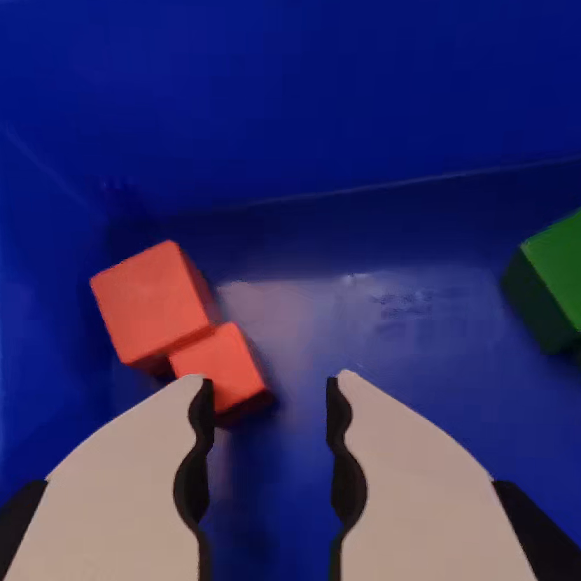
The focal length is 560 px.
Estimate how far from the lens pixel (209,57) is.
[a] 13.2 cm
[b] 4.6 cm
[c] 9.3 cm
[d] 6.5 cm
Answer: [a] 13.2 cm
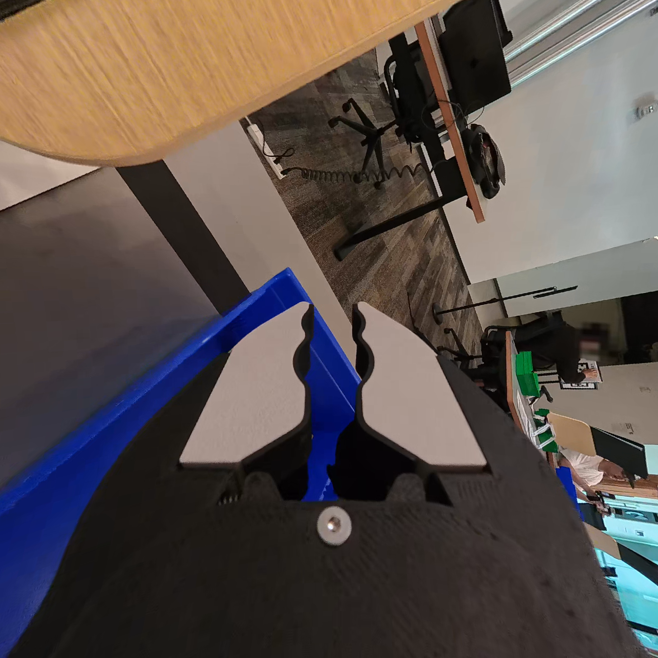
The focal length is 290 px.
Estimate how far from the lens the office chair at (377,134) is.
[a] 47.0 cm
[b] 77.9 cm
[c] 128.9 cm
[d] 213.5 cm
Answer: [d] 213.5 cm
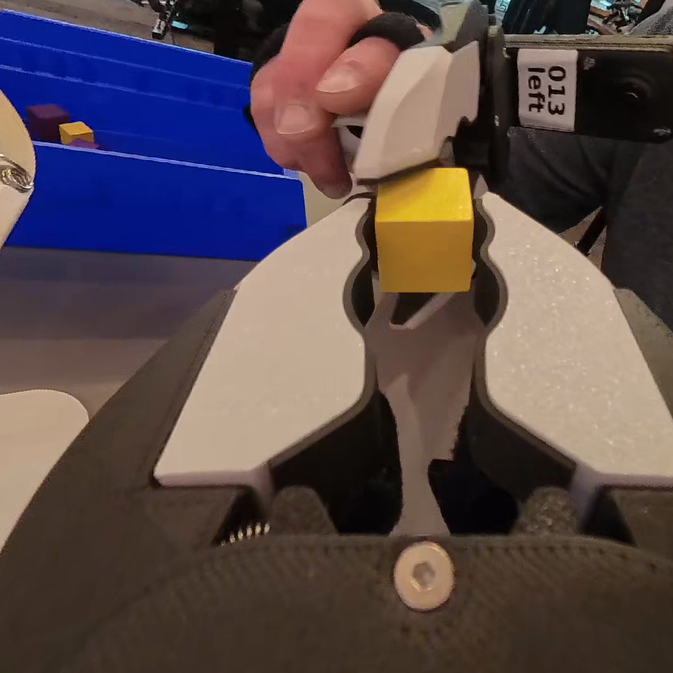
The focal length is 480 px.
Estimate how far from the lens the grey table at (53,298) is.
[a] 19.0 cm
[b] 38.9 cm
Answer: [b] 38.9 cm
